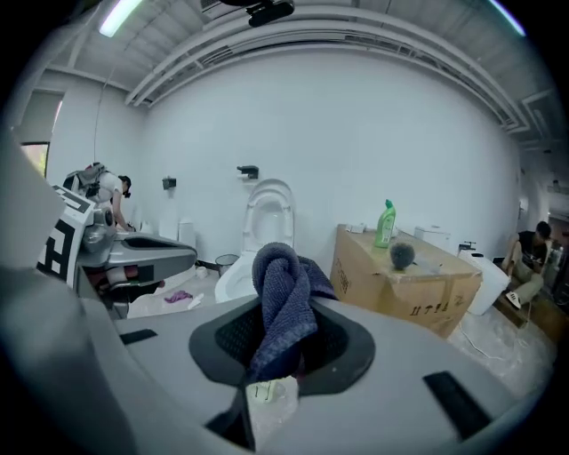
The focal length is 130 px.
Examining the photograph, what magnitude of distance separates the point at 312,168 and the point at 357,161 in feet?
1.231

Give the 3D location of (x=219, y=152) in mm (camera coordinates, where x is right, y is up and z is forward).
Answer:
(-658, 746, 1140)

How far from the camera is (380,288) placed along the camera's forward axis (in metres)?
0.328

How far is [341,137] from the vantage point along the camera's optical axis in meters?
0.921

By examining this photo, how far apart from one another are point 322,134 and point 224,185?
38.89 inches

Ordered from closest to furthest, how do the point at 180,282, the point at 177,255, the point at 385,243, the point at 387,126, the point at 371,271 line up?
1. the point at 177,255
2. the point at 371,271
3. the point at 385,243
4. the point at 387,126
5. the point at 180,282

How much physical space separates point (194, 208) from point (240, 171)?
2.338 ft

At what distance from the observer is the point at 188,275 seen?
1.199m

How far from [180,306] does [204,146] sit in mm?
1529

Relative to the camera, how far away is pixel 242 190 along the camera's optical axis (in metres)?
1.174

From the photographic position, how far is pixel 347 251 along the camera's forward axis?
2.349 ft

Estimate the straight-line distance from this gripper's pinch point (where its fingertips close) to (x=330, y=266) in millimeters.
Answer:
1157

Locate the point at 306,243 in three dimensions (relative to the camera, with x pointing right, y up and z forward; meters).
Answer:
(0.177, -0.139, 1.152)

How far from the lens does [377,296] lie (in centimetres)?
33.2

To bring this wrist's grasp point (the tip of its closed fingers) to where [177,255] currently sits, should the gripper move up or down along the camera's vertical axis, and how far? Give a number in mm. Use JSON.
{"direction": "up", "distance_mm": 24}

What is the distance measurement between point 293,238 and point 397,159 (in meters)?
1.095

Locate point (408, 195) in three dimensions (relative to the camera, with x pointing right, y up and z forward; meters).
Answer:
(1.050, 0.275, 0.897)

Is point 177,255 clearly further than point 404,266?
No

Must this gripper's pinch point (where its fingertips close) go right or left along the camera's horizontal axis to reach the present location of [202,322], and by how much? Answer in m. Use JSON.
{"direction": "left", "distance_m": 0.038}

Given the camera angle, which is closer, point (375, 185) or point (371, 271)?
point (371, 271)

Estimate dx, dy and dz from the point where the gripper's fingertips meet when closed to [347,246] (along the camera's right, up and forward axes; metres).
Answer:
(0.359, -0.054, 0.622)

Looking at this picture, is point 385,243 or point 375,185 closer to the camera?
point 385,243

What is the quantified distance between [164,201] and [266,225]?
4.845 feet

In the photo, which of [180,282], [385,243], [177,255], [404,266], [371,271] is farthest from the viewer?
[180,282]

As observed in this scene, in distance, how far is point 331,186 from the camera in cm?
101.9

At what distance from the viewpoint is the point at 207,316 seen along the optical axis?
63 mm

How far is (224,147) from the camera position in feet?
3.678
